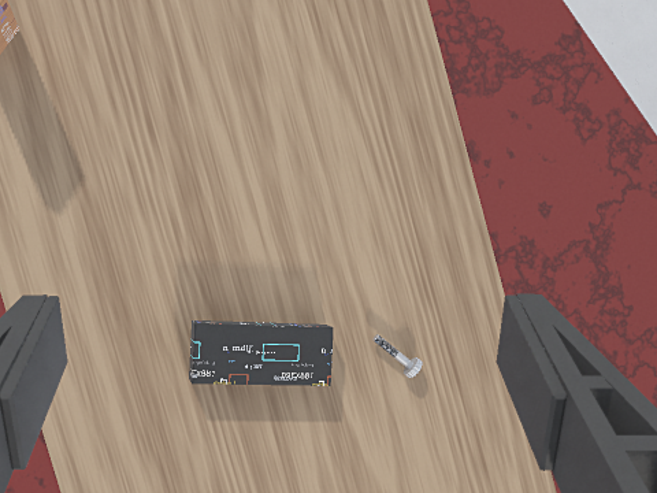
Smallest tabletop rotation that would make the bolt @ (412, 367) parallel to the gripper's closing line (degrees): 39 degrees
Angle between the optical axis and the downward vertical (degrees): 15 degrees
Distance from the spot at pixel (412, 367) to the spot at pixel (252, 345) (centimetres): 9 cm
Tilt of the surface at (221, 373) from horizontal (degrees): 0 degrees
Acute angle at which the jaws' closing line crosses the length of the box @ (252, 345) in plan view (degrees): 3 degrees
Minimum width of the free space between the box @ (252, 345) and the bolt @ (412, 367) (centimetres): 3 cm
